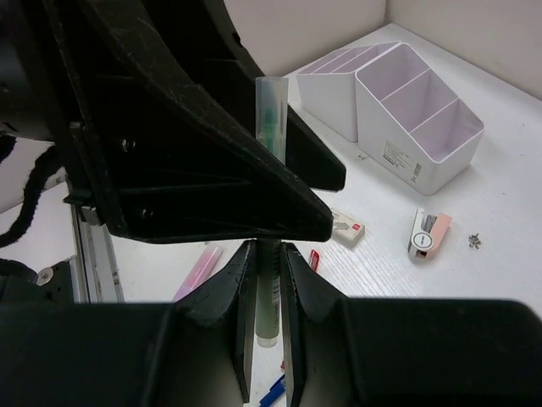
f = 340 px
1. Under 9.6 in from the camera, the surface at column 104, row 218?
yes
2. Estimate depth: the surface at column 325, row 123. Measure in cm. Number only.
58
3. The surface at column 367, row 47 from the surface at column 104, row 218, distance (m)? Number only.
0.51
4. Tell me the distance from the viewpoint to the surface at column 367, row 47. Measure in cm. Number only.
52
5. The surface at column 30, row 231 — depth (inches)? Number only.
23
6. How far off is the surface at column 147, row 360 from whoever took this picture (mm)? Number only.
33
